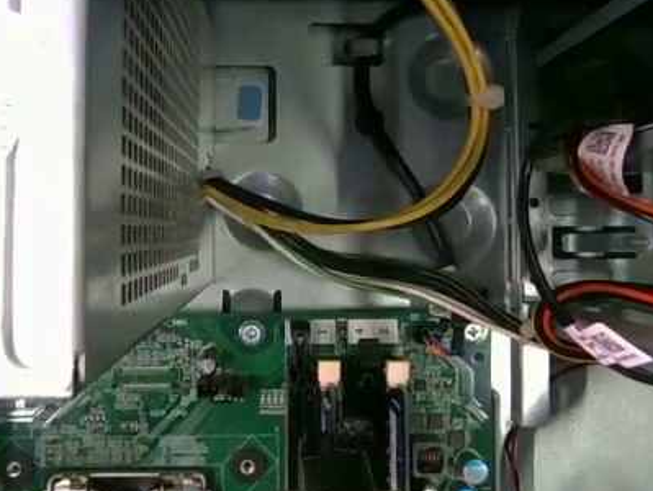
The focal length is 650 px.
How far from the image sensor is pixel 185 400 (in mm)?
212

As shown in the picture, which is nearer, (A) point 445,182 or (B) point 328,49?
(A) point 445,182

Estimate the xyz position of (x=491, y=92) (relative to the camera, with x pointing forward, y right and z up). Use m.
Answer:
(0.150, 0.038, 0.035)

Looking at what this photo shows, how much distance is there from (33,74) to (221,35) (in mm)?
163

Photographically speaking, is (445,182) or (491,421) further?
(491,421)

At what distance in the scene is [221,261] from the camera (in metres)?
0.222

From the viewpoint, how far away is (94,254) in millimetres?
75

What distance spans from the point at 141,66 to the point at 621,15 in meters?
0.128

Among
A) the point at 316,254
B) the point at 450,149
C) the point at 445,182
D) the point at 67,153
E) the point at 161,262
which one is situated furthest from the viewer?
the point at 450,149

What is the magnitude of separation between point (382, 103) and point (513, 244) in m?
0.067

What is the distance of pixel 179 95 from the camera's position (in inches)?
5.68

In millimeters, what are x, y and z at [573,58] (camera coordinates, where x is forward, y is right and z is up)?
(195, 74, 56)

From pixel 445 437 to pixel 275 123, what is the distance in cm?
11.9

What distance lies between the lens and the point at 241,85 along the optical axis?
222mm

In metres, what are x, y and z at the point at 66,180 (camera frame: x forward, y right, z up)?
(0.069, -0.028, 0.007)

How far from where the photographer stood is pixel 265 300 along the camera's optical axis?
222 millimetres

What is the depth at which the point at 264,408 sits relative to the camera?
0.703ft

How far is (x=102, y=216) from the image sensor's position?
78 mm

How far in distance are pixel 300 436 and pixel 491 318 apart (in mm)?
71

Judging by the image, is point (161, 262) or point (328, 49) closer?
point (161, 262)

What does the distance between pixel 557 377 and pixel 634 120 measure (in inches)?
4.36

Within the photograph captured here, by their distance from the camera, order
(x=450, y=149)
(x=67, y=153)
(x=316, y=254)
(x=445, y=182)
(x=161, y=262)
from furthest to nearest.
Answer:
1. (x=450, y=149)
2. (x=316, y=254)
3. (x=445, y=182)
4. (x=161, y=262)
5. (x=67, y=153)

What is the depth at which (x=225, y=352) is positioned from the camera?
213 millimetres
